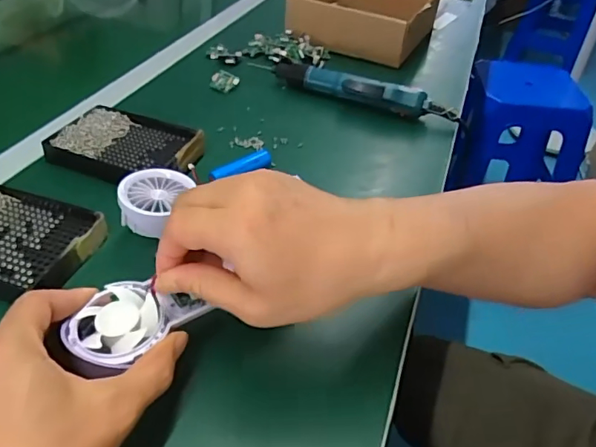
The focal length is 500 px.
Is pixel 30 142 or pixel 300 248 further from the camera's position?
pixel 30 142

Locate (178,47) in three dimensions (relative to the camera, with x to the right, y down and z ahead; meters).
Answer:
(-0.191, -0.280, 0.757)

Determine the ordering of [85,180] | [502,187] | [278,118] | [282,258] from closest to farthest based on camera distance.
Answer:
[282,258], [502,187], [85,180], [278,118]

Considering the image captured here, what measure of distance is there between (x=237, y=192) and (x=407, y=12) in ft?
2.273

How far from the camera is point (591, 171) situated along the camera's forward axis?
166.8cm

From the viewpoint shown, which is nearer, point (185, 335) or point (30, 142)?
point (185, 335)

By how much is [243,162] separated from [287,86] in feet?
0.621

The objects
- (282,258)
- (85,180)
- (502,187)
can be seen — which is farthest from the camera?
(85,180)

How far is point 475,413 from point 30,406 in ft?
1.537

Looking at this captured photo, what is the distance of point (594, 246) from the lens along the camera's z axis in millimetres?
375

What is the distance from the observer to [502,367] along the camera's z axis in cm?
63.8

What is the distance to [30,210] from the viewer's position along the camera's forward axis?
0.423 metres

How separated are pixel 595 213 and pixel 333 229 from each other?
22.6 centimetres

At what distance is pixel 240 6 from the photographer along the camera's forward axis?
2.989ft

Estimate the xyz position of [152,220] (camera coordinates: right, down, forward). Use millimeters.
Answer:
(-113, -4, 382)

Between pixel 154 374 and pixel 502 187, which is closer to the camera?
pixel 154 374

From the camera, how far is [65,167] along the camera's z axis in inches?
19.42

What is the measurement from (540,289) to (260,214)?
233 mm

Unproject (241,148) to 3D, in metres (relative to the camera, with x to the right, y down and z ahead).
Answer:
(-0.064, -0.086, 0.548)

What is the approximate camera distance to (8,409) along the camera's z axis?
0.236m

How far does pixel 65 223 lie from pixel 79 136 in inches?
4.92

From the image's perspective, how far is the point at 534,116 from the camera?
4.187 feet

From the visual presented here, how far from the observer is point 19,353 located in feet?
0.820
